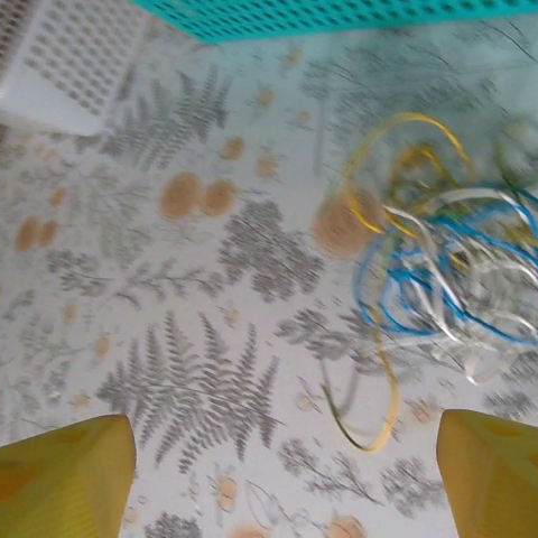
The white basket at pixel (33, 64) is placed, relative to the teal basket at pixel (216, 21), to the left in this shot.
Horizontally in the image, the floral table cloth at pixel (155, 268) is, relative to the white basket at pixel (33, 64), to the right.
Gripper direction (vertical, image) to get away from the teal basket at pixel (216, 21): down.
